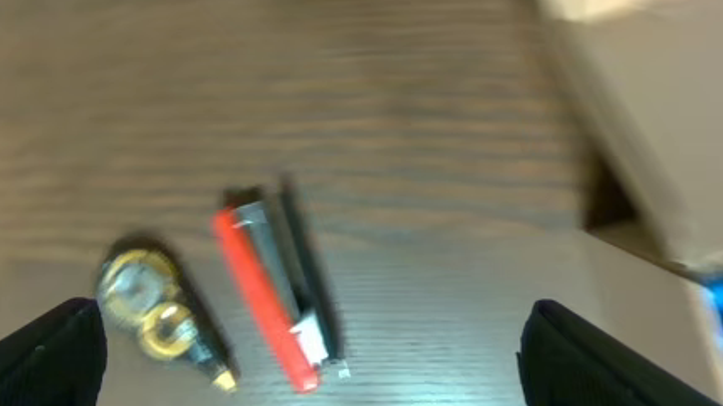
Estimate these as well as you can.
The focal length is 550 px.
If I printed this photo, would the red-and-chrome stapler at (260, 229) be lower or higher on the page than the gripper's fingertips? Higher.
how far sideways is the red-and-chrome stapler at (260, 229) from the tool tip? Left 24 millimetres.
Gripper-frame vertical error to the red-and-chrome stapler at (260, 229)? Down 98 millimetres.
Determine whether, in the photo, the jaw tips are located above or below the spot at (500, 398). Above.
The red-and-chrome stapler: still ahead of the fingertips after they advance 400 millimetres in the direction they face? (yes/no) No.
